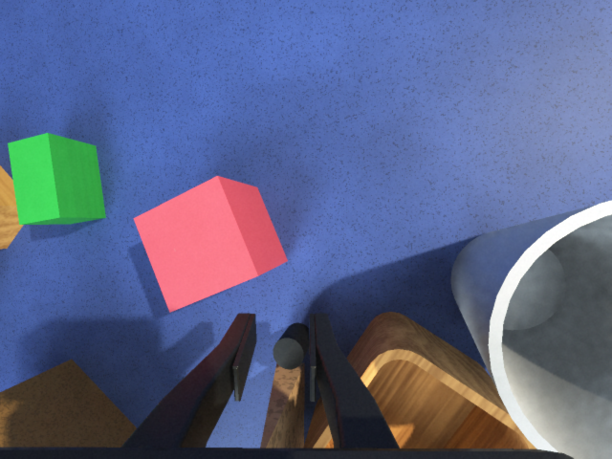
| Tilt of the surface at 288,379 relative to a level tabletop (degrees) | 90 |
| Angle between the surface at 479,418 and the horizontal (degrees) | 90 |
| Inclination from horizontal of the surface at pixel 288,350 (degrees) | 0 |
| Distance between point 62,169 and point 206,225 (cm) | 11.0 |
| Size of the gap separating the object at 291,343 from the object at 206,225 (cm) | 3.4 |
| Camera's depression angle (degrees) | 78 |
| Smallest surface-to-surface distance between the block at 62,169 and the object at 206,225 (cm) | 6.3 |
